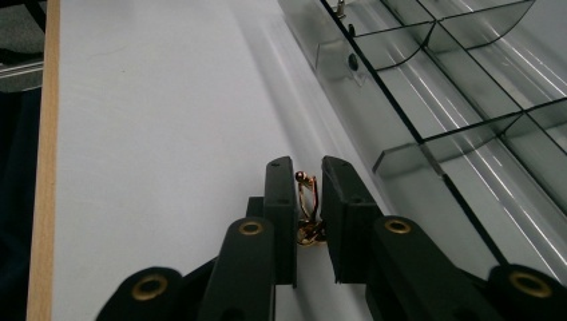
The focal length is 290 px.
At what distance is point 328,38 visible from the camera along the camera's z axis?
115 mm

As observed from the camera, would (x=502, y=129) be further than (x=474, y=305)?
Yes

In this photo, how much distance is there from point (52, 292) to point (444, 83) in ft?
0.618

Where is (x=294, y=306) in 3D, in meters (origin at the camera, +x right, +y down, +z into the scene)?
(0.004, 0.050, 0.099)

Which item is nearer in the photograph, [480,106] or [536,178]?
[536,178]

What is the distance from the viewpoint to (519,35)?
164 mm

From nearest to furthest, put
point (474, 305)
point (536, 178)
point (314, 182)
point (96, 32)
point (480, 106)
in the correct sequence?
point (474, 305), point (314, 182), point (536, 178), point (480, 106), point (96, 32)

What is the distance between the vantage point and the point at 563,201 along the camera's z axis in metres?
0.114

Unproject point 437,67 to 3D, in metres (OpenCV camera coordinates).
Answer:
(0.078, -0.047, 0.146)

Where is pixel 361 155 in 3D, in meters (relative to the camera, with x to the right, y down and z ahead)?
(0.034, -0.002, 0.124)

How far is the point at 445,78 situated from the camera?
0.147 m

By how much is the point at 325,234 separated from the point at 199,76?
0.355 ft

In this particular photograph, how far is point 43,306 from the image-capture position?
9.7 centimetres

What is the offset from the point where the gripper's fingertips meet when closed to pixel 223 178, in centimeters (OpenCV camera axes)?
(-3.4, 0.1, 1.1)

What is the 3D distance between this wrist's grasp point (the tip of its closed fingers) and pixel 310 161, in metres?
0.017

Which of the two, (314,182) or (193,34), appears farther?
(193,34)

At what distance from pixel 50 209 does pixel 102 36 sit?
0.349 feet

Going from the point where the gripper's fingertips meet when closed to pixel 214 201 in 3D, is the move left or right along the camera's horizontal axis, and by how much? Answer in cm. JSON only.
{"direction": "left", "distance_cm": 3.6}

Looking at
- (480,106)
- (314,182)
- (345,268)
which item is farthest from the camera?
(480,106)

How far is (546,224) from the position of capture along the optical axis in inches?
4.38

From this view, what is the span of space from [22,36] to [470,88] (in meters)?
1.429

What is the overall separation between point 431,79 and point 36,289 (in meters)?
0.190

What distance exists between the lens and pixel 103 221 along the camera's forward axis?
11.3cm

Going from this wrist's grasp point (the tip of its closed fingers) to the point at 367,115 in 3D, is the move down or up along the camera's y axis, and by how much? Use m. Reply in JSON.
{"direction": "up", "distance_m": 0.023}

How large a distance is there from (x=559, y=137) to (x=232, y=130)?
152mm

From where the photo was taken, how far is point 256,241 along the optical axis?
6.2 centimetres

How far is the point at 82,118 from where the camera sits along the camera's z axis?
0.138m
